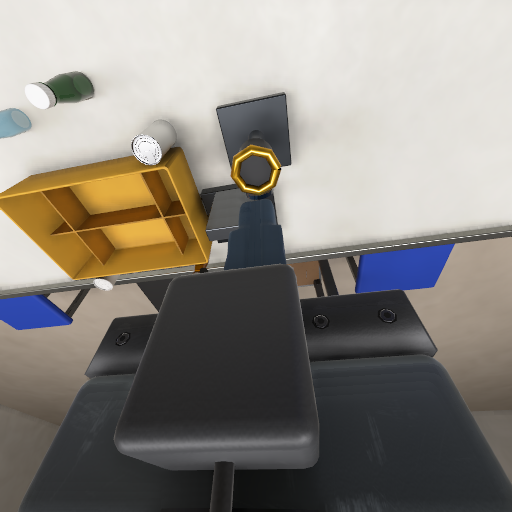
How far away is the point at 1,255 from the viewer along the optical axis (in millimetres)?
775

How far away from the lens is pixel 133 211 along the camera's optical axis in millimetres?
630

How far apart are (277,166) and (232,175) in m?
0.072

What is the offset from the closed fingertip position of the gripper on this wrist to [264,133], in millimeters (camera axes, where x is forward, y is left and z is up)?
(346, -16, 233)

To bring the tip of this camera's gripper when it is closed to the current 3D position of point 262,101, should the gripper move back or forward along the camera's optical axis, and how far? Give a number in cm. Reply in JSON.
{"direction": "forward", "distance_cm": 30.8}

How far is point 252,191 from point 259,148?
2.70 inches

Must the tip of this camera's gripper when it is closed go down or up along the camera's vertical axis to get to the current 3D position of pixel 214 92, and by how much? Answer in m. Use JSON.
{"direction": "up", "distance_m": 0.301}

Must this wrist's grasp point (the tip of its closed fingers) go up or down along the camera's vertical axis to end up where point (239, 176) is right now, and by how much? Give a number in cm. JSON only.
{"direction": "up", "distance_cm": 10.4}

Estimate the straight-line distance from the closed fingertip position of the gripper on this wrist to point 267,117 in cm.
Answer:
41.5

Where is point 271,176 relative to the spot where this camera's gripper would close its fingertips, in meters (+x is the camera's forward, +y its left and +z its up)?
(0.227, -0.023, 0.103)

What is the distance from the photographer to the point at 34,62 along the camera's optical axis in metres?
0.447

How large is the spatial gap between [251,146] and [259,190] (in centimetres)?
7.0

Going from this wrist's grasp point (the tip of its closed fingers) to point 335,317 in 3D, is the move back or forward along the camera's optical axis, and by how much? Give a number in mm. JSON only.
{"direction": "back", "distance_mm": 89}

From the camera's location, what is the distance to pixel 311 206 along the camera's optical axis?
2.121 ft

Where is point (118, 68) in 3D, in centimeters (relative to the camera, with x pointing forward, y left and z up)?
(45.2, 26.0, 35.4)

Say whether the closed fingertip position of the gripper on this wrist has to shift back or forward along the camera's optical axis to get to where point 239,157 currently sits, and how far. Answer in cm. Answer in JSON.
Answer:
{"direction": "forward", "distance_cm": 20.5}

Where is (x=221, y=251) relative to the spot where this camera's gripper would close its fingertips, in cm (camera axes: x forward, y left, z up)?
(60.0, 11.1, -1.0)

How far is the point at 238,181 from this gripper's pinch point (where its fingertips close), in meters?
0.252

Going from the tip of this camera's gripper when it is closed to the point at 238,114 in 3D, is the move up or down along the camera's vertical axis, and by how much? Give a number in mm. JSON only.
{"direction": "up", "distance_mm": 259}

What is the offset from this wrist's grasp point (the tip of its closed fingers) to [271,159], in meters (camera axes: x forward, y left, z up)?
(0.207, -0.021, 0.122)
